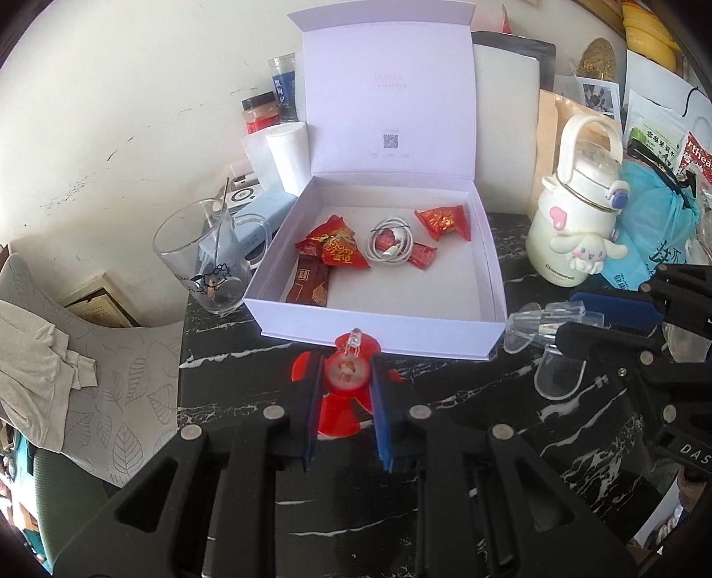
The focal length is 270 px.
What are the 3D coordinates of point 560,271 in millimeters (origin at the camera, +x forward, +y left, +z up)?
(229, -230, 15)

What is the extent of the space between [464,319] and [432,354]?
0.05 metres

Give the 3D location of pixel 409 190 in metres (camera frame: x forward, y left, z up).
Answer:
(0.345, -0.084, 0.128)

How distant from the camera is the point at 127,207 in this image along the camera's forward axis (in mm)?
464

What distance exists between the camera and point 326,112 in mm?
308

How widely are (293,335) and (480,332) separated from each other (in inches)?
6.59

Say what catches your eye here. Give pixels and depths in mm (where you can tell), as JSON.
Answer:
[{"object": "red plastic fan-shaped toy", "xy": [342, 375], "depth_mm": 103}, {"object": "white cartoon bottle", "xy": [574, 218], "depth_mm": 187}, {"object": "glass mug", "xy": [209, 258]}, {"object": "brown packet", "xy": [309, 284], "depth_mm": 284}, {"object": "open white box", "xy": [491, 284], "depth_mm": 226}, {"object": "coiled white cable", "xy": [389, 244]}]

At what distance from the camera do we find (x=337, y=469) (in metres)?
0.18

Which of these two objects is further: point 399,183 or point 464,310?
point 399,183

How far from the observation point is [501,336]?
231 mm

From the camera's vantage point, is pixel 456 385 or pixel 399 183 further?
pixel 399 183

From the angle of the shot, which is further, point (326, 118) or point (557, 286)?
point (326, 118)

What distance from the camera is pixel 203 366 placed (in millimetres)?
250

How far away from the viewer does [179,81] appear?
0.32m

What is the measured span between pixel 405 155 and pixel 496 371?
0.895 ft

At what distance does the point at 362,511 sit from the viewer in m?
0.15

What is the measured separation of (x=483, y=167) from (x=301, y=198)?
24.4 cm

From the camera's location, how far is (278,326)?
0.25 m
